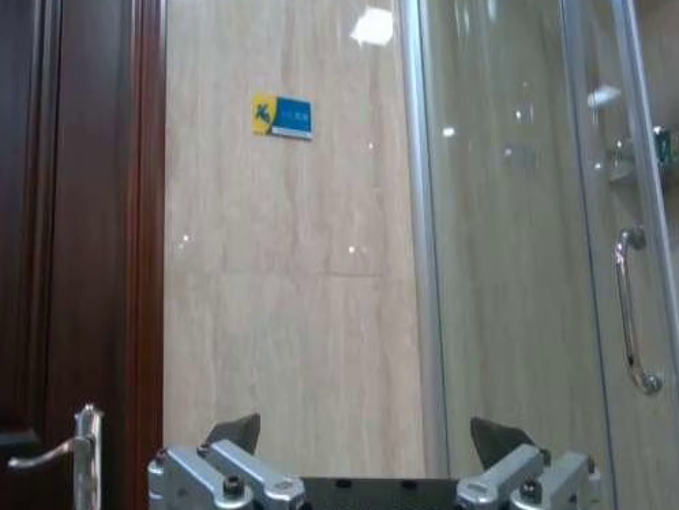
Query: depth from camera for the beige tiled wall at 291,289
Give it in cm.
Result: Around 87.6 cm.
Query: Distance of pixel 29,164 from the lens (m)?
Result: Around 0.835 m.
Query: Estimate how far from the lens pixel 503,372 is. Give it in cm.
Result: Around 84.2 cm.
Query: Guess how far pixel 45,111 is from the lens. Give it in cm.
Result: Around 85.8 cm.
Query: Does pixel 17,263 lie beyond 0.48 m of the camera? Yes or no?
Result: Yes.
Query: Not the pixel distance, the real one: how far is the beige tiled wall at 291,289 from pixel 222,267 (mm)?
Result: Around 134 mm.
